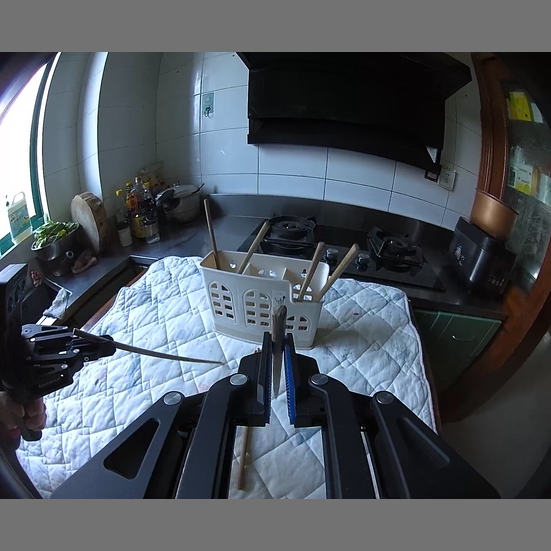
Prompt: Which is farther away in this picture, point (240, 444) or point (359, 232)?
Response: point (359, 232)

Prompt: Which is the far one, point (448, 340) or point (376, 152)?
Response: point (376, 152)

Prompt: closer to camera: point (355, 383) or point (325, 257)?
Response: point (355, 383)

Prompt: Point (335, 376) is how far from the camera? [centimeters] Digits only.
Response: 31.2

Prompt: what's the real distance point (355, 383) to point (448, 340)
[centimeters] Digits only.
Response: 58.9

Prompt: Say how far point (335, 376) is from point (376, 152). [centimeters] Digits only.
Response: 87.9

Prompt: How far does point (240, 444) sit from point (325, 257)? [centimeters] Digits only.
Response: 59.7

